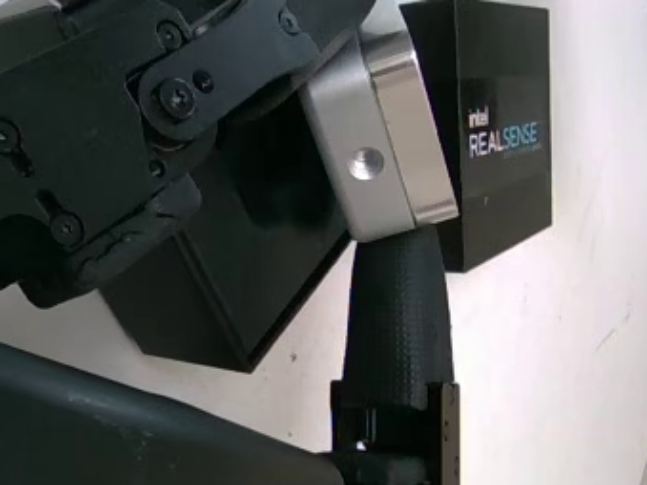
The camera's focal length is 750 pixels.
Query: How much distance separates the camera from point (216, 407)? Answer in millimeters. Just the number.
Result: 217
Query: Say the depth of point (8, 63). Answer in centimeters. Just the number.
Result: 14
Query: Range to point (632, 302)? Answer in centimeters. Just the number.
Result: 59
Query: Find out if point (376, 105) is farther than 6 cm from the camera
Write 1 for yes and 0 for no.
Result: 1
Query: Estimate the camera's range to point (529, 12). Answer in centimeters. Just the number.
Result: 30
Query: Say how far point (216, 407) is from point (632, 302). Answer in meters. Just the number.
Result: 0.46
